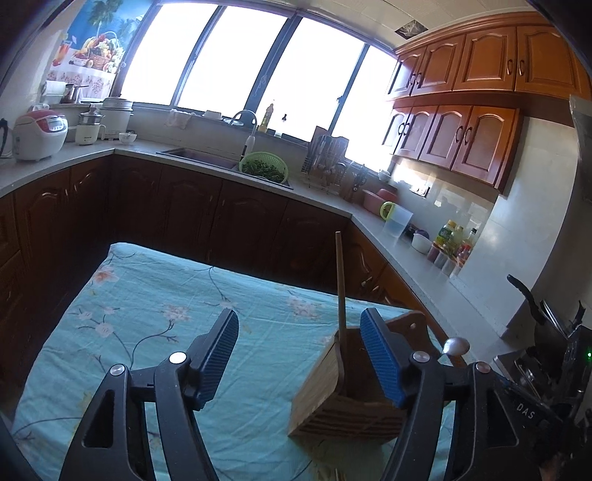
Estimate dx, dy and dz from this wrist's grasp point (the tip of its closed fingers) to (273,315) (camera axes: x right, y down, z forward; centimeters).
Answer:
(-4.5, 7.2, 24.8)

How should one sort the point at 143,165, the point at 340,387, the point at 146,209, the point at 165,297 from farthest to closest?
the point at 146,209, the point at 143,165, the point at 165,297, the point at 340,387

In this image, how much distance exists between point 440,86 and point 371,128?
0.861 meters

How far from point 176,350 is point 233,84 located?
1.853 metres

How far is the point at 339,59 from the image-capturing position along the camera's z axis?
1341 mm

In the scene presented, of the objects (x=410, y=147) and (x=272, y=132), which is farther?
(x=272, y=132)

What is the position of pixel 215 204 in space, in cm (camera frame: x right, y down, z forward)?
(-43.0, -25.0, 108.6)

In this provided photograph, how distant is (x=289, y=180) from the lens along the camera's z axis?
1392 mm

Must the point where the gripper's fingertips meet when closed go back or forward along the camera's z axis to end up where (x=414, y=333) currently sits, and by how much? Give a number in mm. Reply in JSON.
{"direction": "forward", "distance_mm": 64}

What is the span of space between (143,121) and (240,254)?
4.314 feet

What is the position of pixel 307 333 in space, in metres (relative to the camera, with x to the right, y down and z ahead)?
(0.013, 0.136, 0.369)

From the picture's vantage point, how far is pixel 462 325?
0.498 metres

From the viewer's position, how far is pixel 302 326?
0.380 meters

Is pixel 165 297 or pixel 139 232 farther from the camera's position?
pixel 139 232

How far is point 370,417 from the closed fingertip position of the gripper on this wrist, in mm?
136

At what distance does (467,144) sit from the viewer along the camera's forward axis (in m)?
0.780

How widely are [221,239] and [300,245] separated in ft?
1.428

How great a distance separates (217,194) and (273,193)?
0.286m

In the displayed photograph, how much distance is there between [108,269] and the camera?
0.958 ft

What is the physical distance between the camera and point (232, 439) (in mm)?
173

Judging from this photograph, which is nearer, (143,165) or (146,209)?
(143,165)

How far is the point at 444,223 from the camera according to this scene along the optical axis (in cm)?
118.2

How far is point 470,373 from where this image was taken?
0.198 feet

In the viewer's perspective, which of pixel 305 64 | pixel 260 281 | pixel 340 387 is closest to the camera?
pixel 340 387

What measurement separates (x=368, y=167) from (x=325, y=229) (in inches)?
36.88

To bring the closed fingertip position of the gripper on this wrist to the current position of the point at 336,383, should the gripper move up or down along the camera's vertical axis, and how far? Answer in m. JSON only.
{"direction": "down", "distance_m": 0.066}

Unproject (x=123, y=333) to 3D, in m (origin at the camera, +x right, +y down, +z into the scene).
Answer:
(-0.232, 0.107, 0.220)
